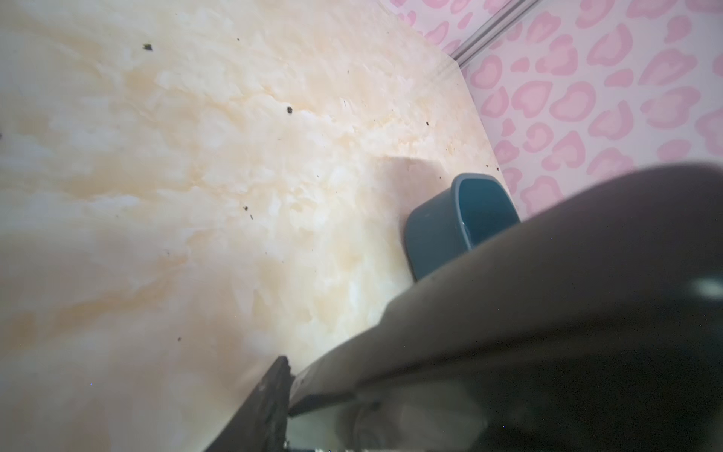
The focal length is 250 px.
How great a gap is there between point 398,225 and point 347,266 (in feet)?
0.276

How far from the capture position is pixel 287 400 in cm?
8.9

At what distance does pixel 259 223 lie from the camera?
15.9 centimetres

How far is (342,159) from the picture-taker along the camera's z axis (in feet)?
0.755

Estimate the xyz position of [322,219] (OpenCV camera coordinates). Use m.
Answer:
(-0.023, -0.004, 0.193)

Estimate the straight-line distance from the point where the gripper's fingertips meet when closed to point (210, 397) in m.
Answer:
0.074

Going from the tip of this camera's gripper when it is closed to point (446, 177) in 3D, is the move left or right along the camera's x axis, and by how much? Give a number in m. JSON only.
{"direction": "right", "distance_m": 0.138}

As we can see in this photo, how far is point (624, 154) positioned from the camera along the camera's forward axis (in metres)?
0.478

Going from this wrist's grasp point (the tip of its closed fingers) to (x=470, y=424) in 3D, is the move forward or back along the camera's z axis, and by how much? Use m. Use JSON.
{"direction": "back", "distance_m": 0.047}

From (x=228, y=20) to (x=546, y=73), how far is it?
0.637 m

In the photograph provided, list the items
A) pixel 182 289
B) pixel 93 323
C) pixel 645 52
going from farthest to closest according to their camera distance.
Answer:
pixel 645 52, pixel 182 289, pixel 93 323

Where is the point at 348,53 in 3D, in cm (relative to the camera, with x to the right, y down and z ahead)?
(-0.4, -18.6, 29.3)

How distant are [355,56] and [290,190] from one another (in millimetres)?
210

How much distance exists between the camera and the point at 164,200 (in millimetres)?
130

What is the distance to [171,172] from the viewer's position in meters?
0.135

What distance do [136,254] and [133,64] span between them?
10.1 cm

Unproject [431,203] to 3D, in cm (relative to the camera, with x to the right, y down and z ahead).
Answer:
(7.4, -1.9, 23.5)

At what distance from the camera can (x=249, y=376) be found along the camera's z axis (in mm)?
130

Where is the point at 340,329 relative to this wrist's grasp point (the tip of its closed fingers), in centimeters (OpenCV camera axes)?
(-0.7, 1.6, 8.0)

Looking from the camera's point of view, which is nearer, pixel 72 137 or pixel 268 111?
pixel 72 137

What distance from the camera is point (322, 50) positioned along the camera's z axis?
261 millimetres

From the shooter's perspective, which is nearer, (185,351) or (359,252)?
(185,351)

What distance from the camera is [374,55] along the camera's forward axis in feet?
1.098

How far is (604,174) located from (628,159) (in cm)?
3.9

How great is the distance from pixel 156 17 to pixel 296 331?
0.658ft

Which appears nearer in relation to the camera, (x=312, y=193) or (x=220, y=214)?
(x=220, y=214)

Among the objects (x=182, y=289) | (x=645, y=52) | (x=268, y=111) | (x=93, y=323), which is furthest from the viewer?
(x=645, y=52)
